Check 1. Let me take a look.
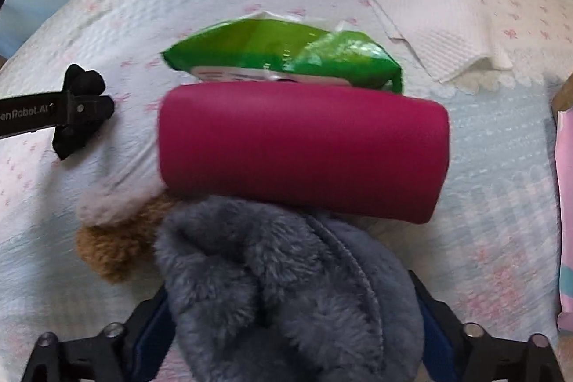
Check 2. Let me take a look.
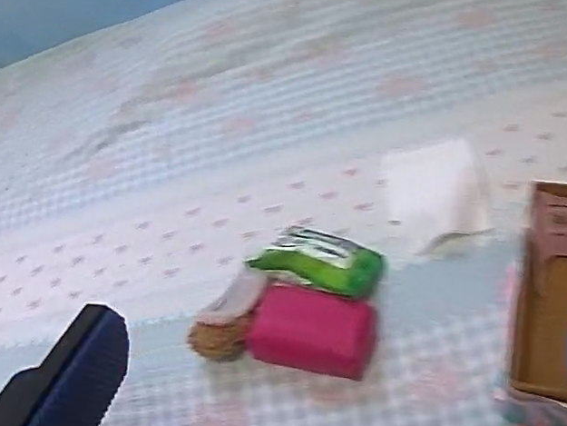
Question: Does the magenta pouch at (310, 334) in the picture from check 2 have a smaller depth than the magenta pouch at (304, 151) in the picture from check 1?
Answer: no

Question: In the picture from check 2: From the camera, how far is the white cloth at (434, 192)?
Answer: about 554 millimeters

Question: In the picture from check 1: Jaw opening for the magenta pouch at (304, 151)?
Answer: about 36 millimeters

